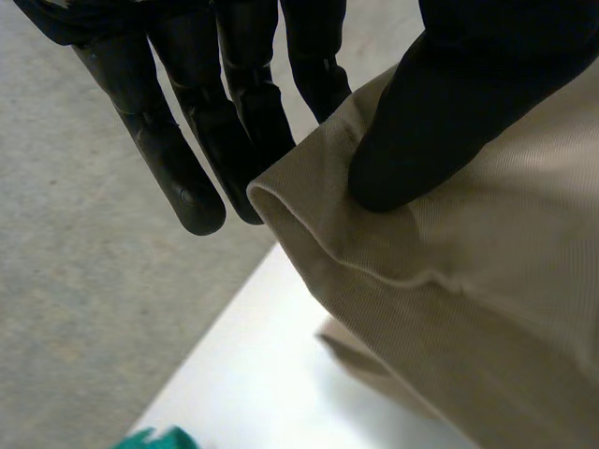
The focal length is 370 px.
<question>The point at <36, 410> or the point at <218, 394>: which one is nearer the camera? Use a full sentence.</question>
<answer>Between the point at <36, 410> and the point at <218, 394>, the one more in the foreground is the point at <218, 394>.</answer>
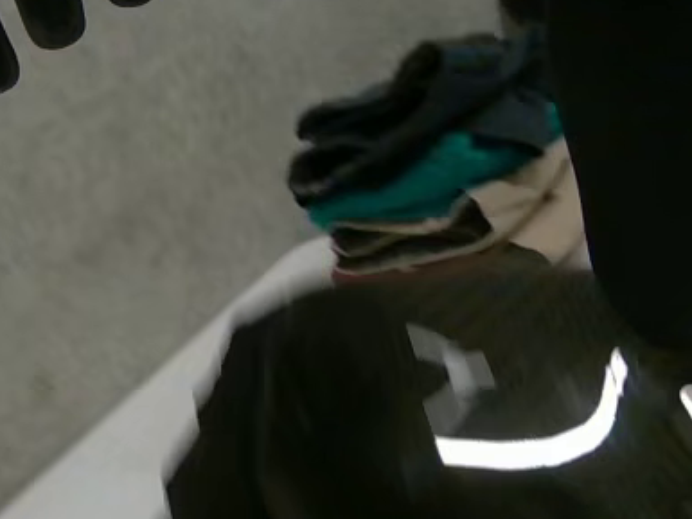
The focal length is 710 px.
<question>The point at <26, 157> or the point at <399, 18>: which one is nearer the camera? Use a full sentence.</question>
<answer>Between the point at <26, 157> and the point at <399, 18>, the one more in the foreground is the point at <26, 157>.</answer>
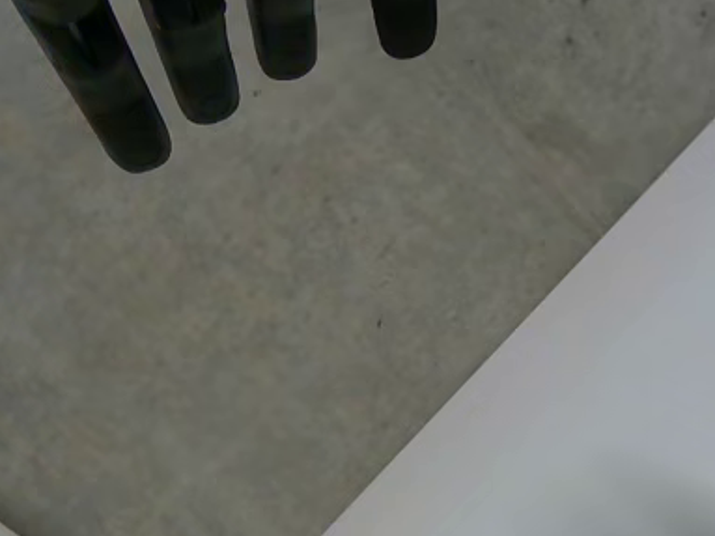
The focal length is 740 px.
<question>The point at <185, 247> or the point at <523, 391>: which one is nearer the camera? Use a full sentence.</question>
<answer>Between the point at <185, 247> and the point at <523, 391>, the one more in the foreground is the point at <523, 391>.</answer>
